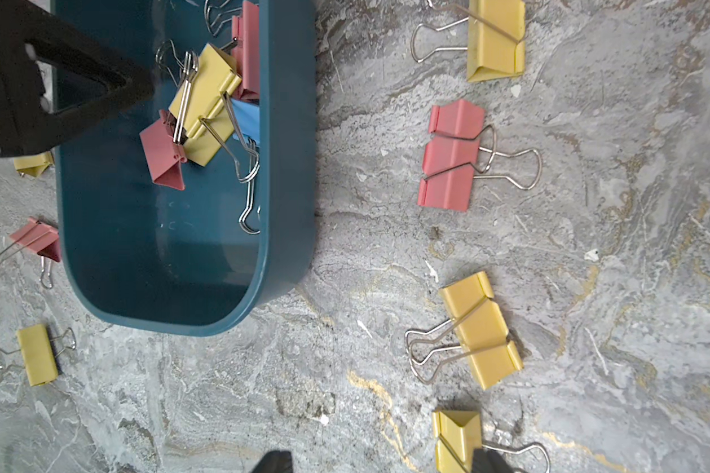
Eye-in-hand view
Query: If the pink clip near (x=164, y=154) started tipping sideways toward the yellow binder clip near (x=476, y=321), which side of the pink clip near (x=164, y=154), right or left as the camera sees it, would need a brace?
Result: right
Query: Would a small pan to the right move the yellow binder clip near (x=476, y=321) closer to the edge of the picture?
Result: no
Query: To separate the pink clip near (x=164, y=154) from the gripper, is it good advice to move the pink clip near (x=164, y=154) toward the camera image's right?
Result: no
